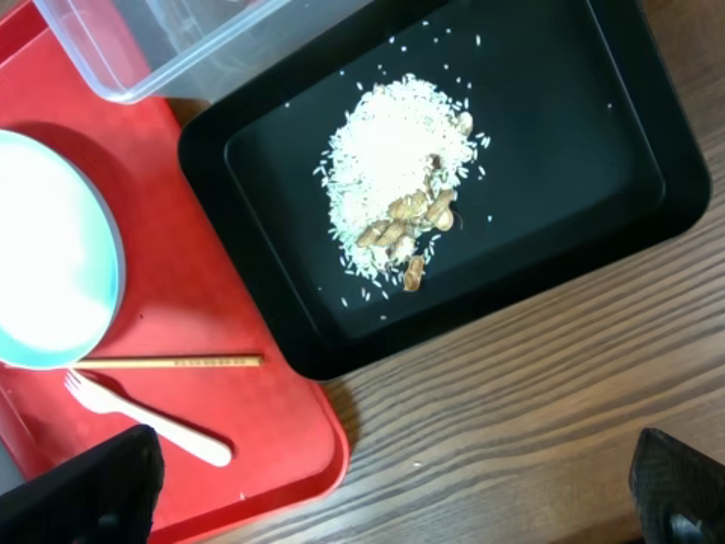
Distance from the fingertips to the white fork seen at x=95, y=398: 40.6 cm.
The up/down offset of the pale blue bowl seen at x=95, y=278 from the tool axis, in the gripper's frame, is 9.1 cm down.
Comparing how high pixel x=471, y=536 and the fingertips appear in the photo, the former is lower.
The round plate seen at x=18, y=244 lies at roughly 38.5 cm from the camera.
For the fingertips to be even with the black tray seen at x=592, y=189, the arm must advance 22.1 cm.
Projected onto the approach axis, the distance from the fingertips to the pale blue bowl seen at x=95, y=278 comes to 26.8 cm.
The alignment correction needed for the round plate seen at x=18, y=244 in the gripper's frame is 30.1 cm left and 6.9 cm down.
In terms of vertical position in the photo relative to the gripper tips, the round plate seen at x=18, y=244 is further up.
